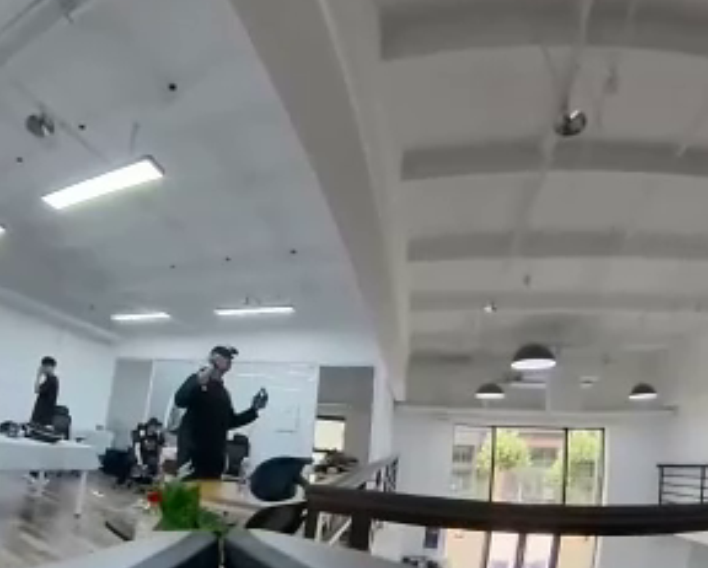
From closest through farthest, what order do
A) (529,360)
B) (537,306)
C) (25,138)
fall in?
(25,138), (529,360), (537,306)

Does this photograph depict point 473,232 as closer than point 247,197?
No

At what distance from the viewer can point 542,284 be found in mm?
5900

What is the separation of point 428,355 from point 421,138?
516.9cm

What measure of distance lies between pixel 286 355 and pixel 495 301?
3.55 m

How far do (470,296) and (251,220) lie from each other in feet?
12.33

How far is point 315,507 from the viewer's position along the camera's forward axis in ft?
3.25

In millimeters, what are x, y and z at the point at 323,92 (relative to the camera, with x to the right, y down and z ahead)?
(-68, -603, 1168)

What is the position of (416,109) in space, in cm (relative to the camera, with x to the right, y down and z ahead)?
(58.8, -149.0, 331.8)

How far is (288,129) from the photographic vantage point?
335.2 centimetres

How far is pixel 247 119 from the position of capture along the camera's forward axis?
10.443 feet

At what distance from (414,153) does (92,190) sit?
9.908 feet

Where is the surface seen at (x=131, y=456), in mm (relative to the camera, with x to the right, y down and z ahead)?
(-3658, 2929, 5115)

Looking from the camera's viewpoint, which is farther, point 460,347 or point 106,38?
point 460,347

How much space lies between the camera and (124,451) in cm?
516.4

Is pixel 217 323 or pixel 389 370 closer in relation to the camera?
pixel 389 370

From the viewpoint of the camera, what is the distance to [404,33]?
250.8 cm

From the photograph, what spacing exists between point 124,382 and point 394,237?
203.99 inches

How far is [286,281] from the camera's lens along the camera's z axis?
20.571 ft

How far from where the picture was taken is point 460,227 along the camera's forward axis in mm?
4897

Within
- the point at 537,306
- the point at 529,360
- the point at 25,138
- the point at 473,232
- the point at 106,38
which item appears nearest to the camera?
the point at 106,38

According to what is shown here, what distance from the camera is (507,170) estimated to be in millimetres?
3793

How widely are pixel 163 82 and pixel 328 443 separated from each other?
5431 millimetres
